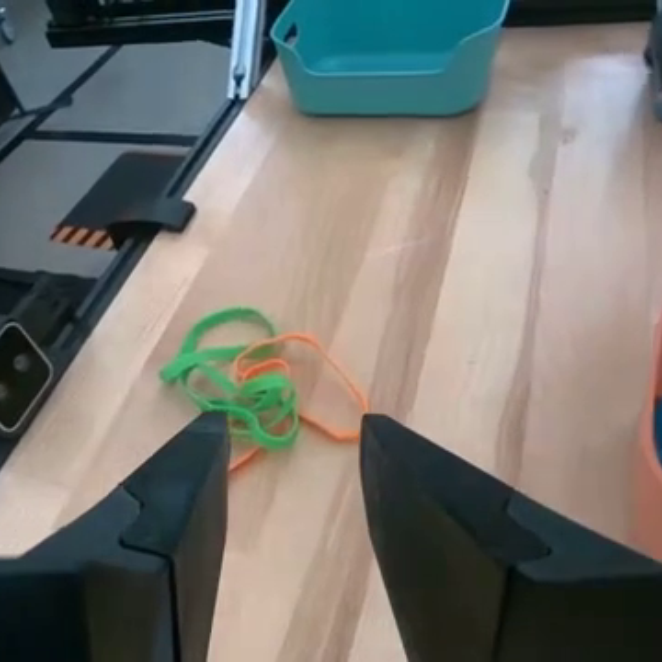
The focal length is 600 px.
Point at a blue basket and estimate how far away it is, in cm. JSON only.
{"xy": [381, 56], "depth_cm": 47.3}
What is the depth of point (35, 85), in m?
2.546
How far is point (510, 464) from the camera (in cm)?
24.2
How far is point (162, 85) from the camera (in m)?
2.317
